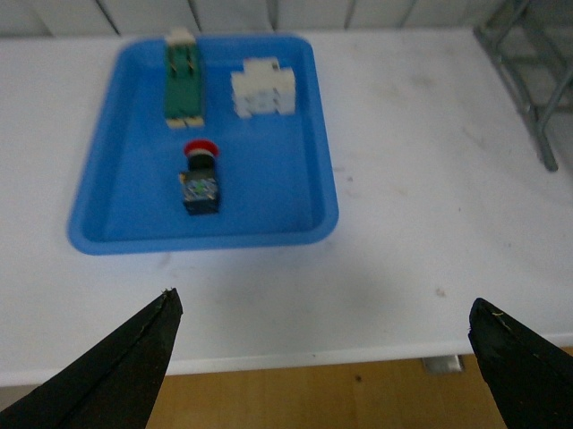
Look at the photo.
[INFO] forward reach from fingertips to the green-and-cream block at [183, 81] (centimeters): 37.3
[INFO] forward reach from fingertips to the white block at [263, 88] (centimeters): 35.6
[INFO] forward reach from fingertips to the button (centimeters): 24.4
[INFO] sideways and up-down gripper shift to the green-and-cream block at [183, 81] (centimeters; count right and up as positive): [-13.1, 0.0]
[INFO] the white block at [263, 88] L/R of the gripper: left
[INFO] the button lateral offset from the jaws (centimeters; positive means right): -9.2
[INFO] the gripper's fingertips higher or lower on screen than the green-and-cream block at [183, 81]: lower
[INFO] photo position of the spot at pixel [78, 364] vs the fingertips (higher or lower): lower
